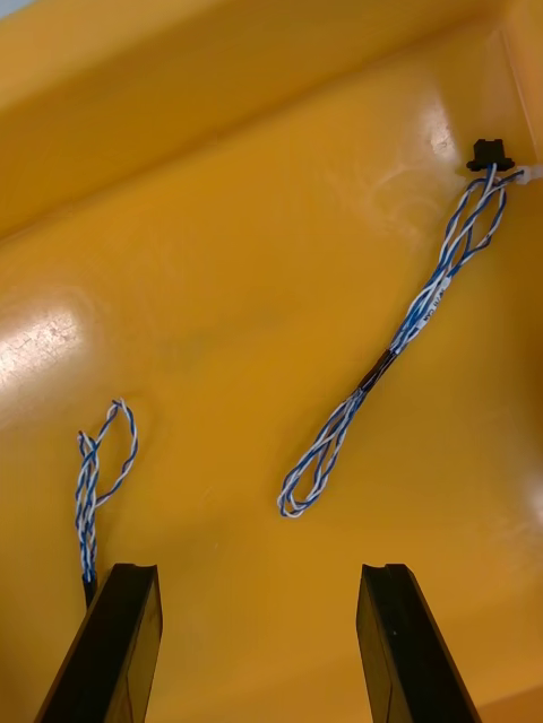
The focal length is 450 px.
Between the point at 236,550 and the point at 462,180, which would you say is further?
the point at 236,550

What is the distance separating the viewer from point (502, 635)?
0.635 feet

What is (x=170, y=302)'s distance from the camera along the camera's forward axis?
165 millimetres

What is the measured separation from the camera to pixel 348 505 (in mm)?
181

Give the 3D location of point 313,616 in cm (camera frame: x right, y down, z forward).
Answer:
(2.2, 11.0, 19.1)

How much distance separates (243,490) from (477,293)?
0.387 feet

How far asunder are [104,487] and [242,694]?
4.55 inches

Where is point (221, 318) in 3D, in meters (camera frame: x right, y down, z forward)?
(-0.015, -0.016, 0.167)

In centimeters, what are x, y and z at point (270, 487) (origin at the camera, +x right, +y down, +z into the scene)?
(0.4, 5.1, 17.9)

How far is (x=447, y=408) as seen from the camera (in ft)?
0.57

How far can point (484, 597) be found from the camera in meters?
0.19

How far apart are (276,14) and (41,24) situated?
52 mm

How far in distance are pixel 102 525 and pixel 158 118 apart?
0.15 metres

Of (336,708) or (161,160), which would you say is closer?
(161,160)

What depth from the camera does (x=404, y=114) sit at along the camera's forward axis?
0.504 feet

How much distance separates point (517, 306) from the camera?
166 millimetres

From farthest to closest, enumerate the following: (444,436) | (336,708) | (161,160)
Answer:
(336,708), (444,436), (161,160)

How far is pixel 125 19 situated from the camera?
0.09 metres

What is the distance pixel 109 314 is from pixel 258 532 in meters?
0.10

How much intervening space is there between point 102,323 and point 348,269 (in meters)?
0.09

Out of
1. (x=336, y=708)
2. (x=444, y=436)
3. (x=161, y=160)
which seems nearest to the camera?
(x=161, y=160)

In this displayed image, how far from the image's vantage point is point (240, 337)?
0.17 metres
